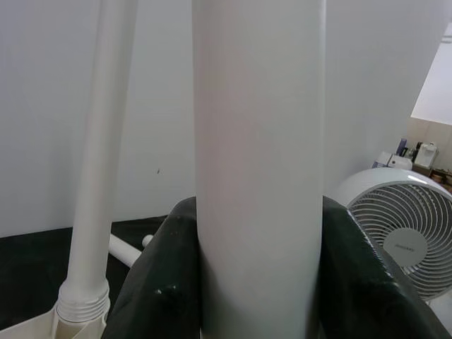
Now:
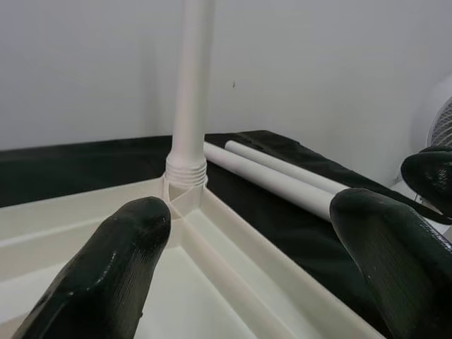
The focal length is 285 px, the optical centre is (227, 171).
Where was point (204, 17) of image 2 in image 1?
[106, 154]
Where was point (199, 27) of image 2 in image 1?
[100, 162]
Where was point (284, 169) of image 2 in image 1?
hidden
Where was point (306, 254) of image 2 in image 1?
out of view
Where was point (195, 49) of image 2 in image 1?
[95, 182]
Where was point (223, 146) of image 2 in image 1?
[140, 242]
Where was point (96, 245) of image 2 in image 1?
on the gripper
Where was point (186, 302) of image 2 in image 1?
out of view
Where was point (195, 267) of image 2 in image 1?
out of view
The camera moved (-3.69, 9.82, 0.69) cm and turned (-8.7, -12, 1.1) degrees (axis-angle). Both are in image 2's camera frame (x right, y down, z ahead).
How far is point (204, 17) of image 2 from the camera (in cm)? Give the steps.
Match in image 1: (106, 154)
Lens distortion: small
Without the rotation = (106, 154) rotated by (8.7, 12, -1.1) degrees = (169, 114)
Shift in y = 114 - 17 = 97 px
Pixels from centre = 114 - 171 = -57 px
Depth = (focal length * move down - pixels from centre * move ahead) / shift = (285 * 9.82 - (-57) * 0.69) / 97 = (2798.7 - (-39.33)) / 97 = 2838.03 / 97 = 29.3 cm
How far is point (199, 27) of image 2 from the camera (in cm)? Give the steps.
Match in image 1: (100, 162)
Lens distortion: small
Without the rotation = (100, 162) rotated by (8.7, 12, -1.1) degrees = (165, 122)
Shift in y = 122 - 27 = 95 px
Pixels from centre = 122 - 171 = -49 px
Depth = (focal length * move down - pixels from centre * move ahead) / shift = (285 * 9.82 - (-49) * 0.69) / 95 = (2798.7 - (-33.81)) / 95 = 2832.51 / 95 = 29.8 cm
